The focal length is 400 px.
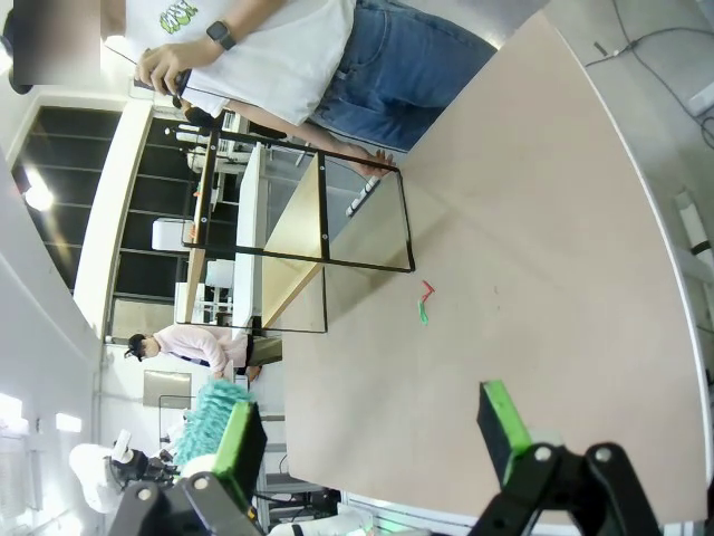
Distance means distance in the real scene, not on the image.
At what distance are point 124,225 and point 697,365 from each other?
22.290 feet

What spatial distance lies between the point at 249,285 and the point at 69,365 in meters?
3.363

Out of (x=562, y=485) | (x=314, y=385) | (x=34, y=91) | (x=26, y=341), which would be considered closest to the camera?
(x=562, y=485)

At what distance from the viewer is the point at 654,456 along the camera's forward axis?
0.834ft

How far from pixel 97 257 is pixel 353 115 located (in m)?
5.975

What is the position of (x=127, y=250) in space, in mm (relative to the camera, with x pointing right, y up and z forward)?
(-3629, 400, 5607)

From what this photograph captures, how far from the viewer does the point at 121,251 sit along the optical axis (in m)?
5.567

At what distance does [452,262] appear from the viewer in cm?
55.6

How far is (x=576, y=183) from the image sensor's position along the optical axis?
36.9 cm

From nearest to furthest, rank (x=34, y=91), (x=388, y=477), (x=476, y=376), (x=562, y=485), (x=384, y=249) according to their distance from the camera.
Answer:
1. (x=562, y=485)
2. (x=476, y=376)
3. (x=388, y=477)
4. (x=384, y=249)
5. (x=34, y=91)

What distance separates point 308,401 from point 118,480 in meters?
0.542

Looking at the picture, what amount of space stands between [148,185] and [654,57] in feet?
22.135

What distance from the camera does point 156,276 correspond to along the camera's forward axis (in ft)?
18.951

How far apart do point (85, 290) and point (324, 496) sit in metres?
4.895

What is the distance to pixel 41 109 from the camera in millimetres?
5056

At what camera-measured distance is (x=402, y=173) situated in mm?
706

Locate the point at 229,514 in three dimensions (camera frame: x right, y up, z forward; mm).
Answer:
(-32, -59, 84)

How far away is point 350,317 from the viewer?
0.846 m

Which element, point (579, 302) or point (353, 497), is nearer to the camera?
point (579, 302)

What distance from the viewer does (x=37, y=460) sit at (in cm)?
247.8

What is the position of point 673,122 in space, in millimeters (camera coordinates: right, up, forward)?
(971, 472, 888)

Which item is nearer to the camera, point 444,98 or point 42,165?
point 444,98

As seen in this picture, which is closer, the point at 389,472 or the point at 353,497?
the point at 389,472
